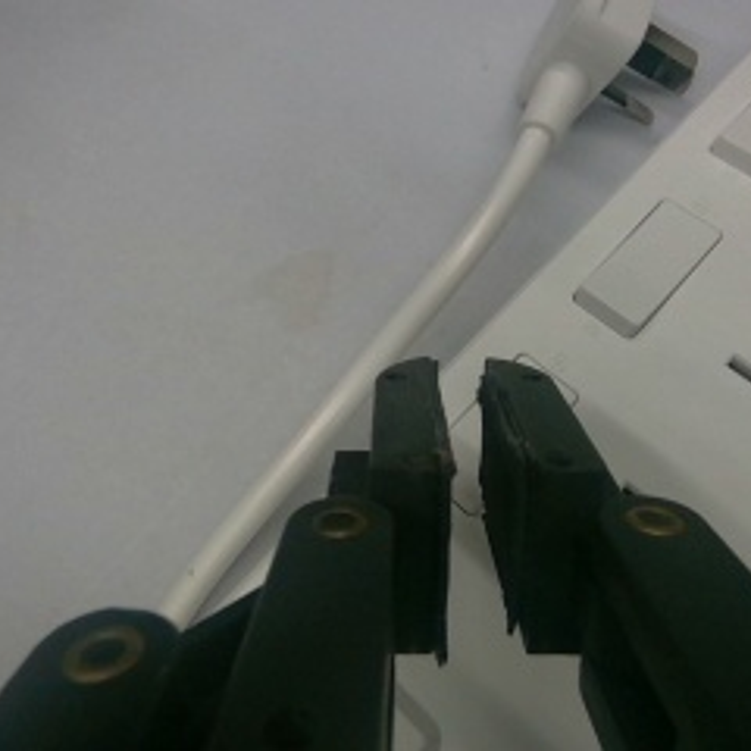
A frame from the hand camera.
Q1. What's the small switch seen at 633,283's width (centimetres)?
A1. 1.3 cm

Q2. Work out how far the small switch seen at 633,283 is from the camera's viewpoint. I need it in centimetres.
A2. 13.0 cm

